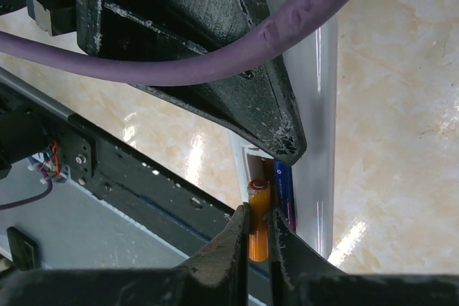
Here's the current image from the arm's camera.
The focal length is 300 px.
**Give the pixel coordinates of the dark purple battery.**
(284, 194)

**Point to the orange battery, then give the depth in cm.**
(257, 229), 14 centimeters

